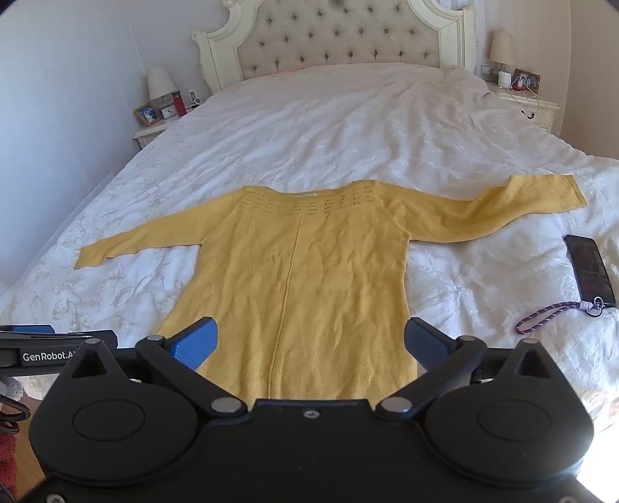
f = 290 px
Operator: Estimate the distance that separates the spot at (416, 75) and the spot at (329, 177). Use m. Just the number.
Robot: 1.027
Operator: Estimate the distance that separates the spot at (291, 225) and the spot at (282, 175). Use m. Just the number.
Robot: 0.200
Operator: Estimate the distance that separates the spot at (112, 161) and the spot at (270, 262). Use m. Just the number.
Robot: 1.700
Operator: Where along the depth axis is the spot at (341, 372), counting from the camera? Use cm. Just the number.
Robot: 34.6
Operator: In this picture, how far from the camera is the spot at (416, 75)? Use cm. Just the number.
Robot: 119.6
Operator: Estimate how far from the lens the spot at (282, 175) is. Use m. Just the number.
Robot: 0.698
